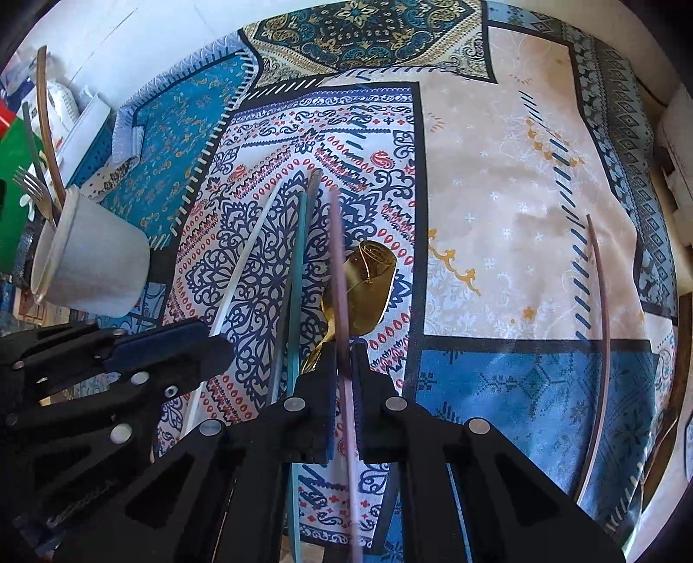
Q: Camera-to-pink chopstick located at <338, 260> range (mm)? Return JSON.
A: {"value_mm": 130}
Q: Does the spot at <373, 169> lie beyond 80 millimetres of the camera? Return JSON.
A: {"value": true}
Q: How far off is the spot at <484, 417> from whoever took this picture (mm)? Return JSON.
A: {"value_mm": 107}
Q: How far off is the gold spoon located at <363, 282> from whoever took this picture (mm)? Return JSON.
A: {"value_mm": 126}
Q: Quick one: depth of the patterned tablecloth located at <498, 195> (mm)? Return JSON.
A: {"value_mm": 129}
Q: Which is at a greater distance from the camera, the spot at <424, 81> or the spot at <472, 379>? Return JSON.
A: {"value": "spot at <424, 81>"}
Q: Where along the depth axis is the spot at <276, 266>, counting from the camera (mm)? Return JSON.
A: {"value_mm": 152}
